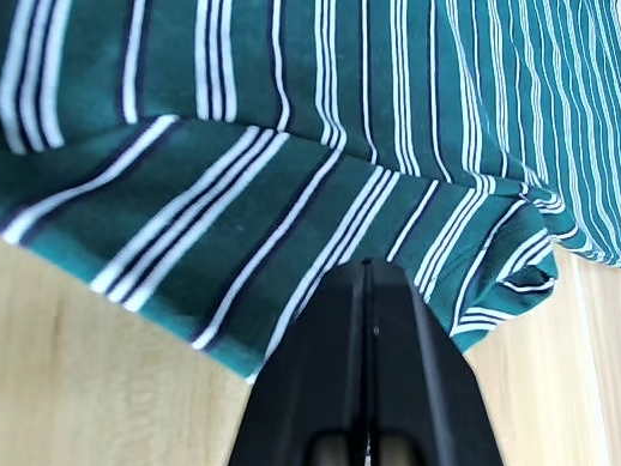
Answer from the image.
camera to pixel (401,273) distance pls About 79 millimeters.
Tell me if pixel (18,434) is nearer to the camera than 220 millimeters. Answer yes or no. Yes.
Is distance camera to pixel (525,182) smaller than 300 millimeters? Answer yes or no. Yes.
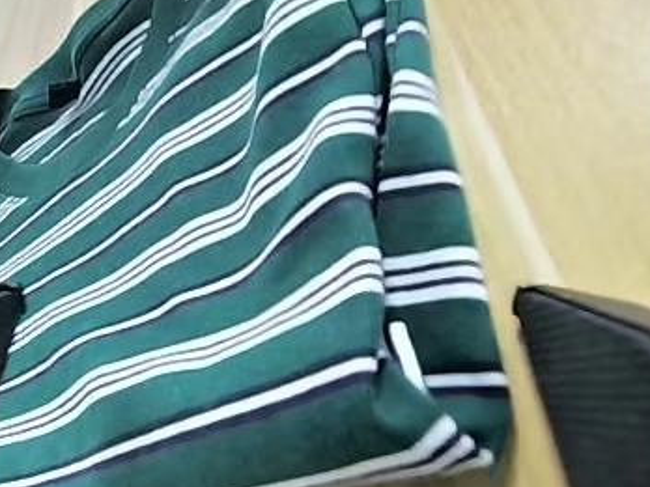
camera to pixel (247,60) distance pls About 165 millimeters.
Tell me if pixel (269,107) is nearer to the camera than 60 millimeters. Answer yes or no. No.
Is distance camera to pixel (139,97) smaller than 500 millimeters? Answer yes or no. Yes.
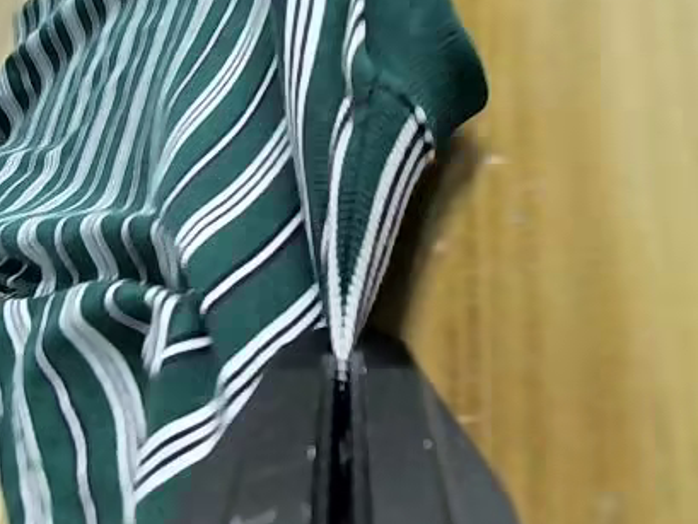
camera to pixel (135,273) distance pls About 176 millimeters.
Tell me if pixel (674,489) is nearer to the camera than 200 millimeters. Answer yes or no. Yes.
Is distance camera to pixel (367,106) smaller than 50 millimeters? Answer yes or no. No.
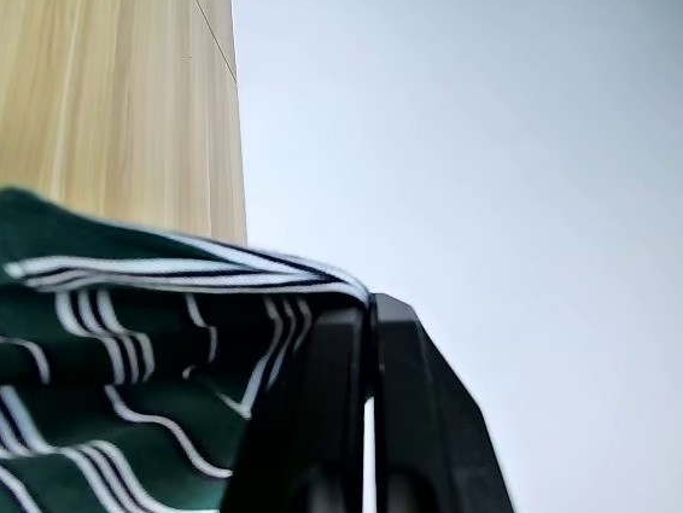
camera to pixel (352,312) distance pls About 77 millimeters.
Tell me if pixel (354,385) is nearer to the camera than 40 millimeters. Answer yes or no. No.
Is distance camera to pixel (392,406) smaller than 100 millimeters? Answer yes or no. Yes.
